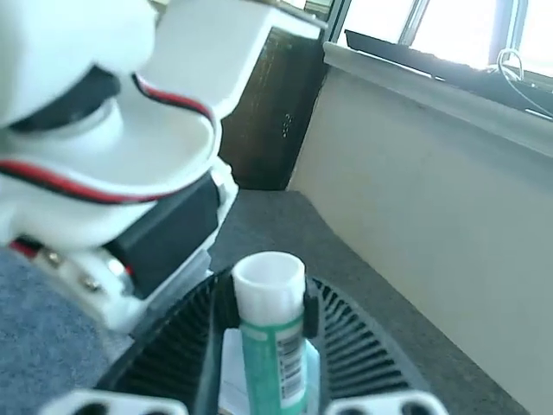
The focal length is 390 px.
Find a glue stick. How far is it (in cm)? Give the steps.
Pixel: (270, 278)
Edge pixels: (242, 333), (302, 333)
Size in the image = 302 − 242 = 60 px
True size ≈ 1.8 cm
Distance from the camera = focal length × true size ÷ size in the image = 390 × 1.8 ÷ 60 = 11.7 cm
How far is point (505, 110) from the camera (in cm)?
39.8
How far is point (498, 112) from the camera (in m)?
0.41
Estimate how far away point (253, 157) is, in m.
0.71
